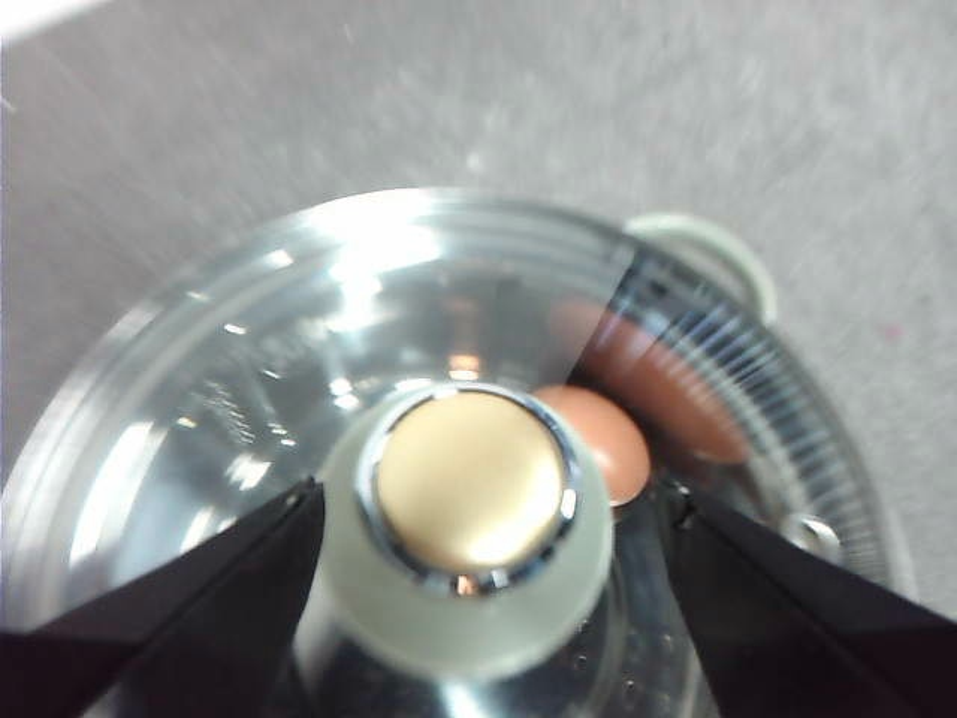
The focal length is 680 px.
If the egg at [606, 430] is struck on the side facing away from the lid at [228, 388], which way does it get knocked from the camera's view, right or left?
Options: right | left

left

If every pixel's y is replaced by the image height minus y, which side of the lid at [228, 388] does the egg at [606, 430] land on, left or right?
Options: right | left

right

